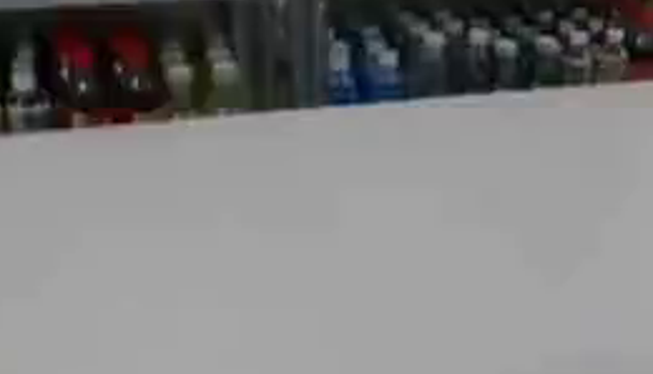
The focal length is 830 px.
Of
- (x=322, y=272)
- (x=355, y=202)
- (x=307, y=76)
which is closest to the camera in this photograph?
(x=322, y=272)

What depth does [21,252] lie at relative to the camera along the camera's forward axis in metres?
0.41

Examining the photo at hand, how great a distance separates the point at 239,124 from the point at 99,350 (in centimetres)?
24.4

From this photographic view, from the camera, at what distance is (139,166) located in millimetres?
505

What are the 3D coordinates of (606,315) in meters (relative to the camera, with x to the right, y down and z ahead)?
(0.130, 0.059, 0.374)

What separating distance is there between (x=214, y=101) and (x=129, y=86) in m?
0.13

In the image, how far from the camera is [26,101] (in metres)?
1.22

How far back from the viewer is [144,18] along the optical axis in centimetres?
142.2

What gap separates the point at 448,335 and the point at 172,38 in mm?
1148

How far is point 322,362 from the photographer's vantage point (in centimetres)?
34.2

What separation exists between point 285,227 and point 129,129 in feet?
0.54

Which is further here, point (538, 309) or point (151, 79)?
point (151, 79)

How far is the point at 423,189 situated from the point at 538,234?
7.7 cm

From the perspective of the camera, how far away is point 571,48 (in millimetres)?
1463

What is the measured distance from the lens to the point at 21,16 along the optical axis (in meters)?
1.39

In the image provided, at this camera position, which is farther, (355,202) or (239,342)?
(355,202)

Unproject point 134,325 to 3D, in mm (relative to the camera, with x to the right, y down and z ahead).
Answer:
(-83, 60, 364)

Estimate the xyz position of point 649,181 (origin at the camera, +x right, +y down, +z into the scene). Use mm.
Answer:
(201, -3, 503)

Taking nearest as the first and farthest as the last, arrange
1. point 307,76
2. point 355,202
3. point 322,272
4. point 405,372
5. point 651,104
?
point 405,372
point 322,272
point 355,202
point 651,104
point 307,76

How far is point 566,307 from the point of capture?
0.38m

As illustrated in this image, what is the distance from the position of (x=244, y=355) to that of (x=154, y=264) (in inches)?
3.33

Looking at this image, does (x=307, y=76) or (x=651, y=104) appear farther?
(x=307, y=76)

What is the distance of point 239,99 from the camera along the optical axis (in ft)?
4.36
